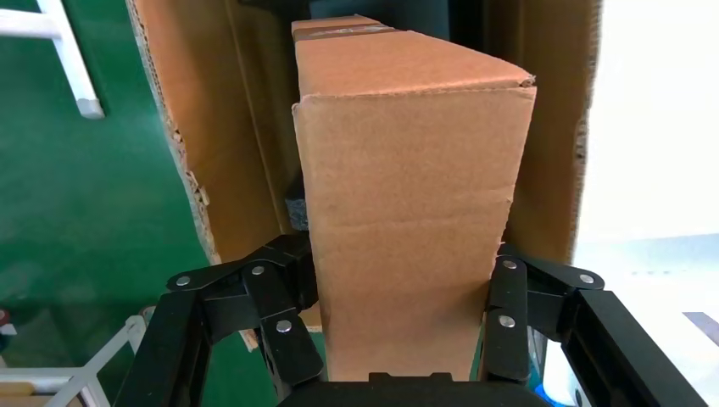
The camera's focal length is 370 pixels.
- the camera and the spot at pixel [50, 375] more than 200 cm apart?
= No.
